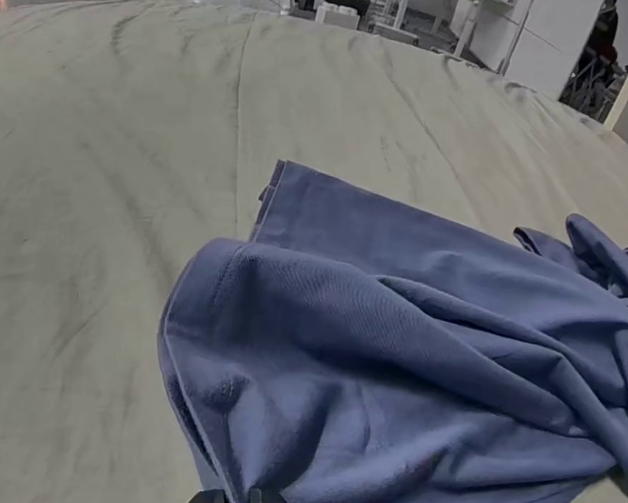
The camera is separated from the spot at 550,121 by 30.6 inches.
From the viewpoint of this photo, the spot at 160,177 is 11.0 inches away.
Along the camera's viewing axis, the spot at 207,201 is 10.7 inches out.
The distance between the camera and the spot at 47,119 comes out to 12.3 inches.
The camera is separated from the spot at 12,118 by 12.0 inches.
